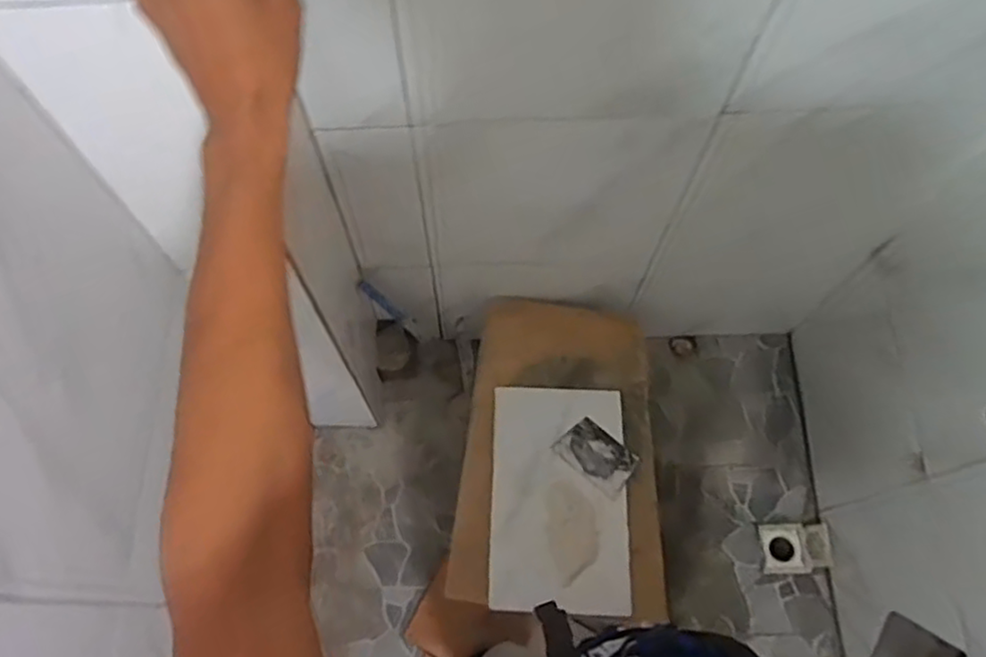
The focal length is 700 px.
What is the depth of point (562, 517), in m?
1.201
